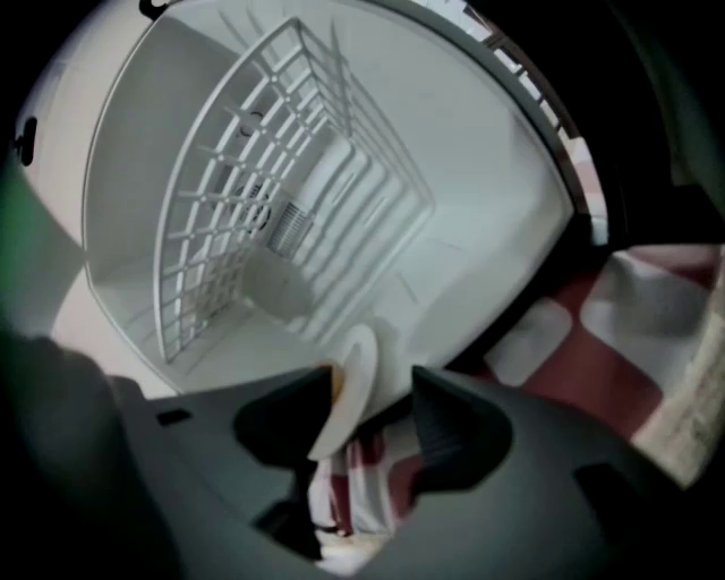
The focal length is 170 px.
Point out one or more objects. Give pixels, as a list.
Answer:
- plate [352,386]

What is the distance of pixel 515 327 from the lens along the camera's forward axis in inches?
4.40

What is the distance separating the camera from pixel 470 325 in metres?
0.099

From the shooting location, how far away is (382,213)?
258 mm

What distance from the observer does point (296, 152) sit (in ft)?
0.569

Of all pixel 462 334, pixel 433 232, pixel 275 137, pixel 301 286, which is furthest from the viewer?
pixel 301 286

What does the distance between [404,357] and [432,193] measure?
0.209 metres

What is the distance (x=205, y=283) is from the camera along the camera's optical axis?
0.550 ft

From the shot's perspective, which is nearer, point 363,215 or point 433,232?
point 433,232

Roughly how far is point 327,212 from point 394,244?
4.73 inches

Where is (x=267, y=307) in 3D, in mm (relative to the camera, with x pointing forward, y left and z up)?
(316, 196, -41)

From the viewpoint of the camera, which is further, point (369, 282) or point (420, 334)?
point (369, 282)

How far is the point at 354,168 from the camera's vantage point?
0.755 feet

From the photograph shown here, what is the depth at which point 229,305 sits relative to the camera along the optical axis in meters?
0.271

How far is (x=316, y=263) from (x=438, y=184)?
0.221 meters

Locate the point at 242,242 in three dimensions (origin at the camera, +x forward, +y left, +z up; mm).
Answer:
(202, 168, 61)

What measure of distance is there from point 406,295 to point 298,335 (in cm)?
25.3

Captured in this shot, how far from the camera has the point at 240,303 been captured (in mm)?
296
